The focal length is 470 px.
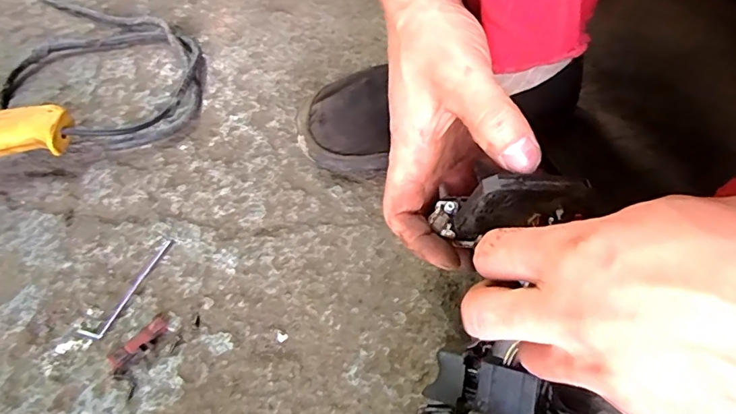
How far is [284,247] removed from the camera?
37.2cm

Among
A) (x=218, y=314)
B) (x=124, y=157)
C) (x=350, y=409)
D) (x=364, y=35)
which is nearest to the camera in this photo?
(x=350, y=409)

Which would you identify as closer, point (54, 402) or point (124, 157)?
point (54, 402)

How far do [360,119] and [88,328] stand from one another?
0.254 m

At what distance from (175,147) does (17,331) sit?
19.4 centimetres

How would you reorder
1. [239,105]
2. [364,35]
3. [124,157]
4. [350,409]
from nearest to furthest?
[350,409]
[124,157]
[239,105]
[364,35]

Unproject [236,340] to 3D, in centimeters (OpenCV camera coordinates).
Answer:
(-9.1, 9.1, 32.4)

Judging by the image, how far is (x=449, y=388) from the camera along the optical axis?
0.825 feet

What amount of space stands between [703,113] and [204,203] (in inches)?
19.43

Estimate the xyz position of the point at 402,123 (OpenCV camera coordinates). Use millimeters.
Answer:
(20, -48, 269)

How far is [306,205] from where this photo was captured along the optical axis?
0.400 meters

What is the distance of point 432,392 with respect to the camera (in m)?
0.256

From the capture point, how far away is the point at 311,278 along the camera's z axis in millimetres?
354

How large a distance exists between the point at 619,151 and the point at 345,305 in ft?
1.004

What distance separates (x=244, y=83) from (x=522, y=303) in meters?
0.408

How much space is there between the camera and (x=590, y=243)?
18.0cm

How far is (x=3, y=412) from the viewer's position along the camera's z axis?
296 mm

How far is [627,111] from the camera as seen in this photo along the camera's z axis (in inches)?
18.93

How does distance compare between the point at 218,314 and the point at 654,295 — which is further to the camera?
the point at 218,314

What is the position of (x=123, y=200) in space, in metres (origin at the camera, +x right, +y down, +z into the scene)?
(-0.209, -0.005, 0.404)

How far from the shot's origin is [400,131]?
0.887ft

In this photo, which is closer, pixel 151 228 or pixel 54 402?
pixel 54 402

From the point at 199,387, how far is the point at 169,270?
0.098m
